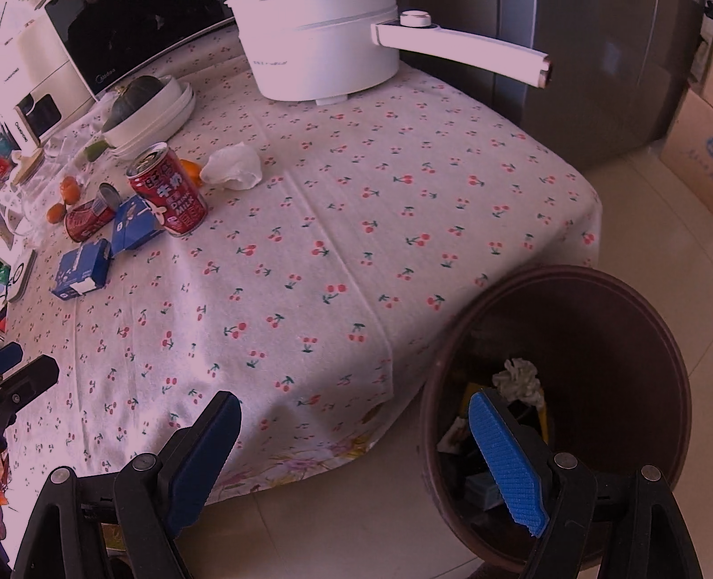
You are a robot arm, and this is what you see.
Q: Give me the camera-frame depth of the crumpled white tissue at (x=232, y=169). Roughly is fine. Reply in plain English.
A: Along the camera's viewing axis, the crumpled white tissue at (x=232, y=169) is 28 cm out.
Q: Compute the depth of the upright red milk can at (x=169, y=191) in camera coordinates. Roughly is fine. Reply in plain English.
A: In camera coordinates, the upright red milk can at (x=169, y=191) has a depth of 25 cm.
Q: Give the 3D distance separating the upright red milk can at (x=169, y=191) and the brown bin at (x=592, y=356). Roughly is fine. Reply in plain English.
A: The estimated distance from the brown bin at (x=592, y=356) to the upright red milk can at (x=169, y=191) is 47 cm.
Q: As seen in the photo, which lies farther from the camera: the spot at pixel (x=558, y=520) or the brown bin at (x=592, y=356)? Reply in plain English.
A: Between the spot at pixel (x=558, y=520) and the brown bin at (x=592, y=356), the more distant from the lens is the brown bin at (x=592, y=356).
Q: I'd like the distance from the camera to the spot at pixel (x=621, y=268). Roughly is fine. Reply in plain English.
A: From the viewpoint of this photo, the spot at pixel (x=621, y=268) is 52 cm away.
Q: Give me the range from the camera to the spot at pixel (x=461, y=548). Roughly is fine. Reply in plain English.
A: Measured from the camera, the spot at pixel (x=461, y=548) is 38 cm away.
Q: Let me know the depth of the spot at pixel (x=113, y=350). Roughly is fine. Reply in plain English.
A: From the viewpoint of this photo, the spot at pixel (x=113, y=350) is 25 cm away.
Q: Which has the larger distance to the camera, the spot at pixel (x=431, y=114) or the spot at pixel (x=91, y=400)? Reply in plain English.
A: Depth comparison of the spot at pixel (x=431, y=114) and the spot at pixel (x=91, y=400): the farther is the spot at pixel (x=431, y=114).
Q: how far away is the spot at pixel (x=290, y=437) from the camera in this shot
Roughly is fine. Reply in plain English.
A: The spot at pixel (x=290, y=437) is at a depth of 26 cm.
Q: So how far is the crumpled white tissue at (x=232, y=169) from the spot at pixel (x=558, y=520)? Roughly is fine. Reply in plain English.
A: From the crumpled white tissue at (x=232, y=169) to the spot at pixel (x=558, y=520) it is 34 cm.
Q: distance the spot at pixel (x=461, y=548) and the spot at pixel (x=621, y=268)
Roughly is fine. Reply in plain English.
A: The 3D distance between the spot at pixel (x=461, y=548) and the spot at pixel (x=621, y=268) comes to 62 cm.
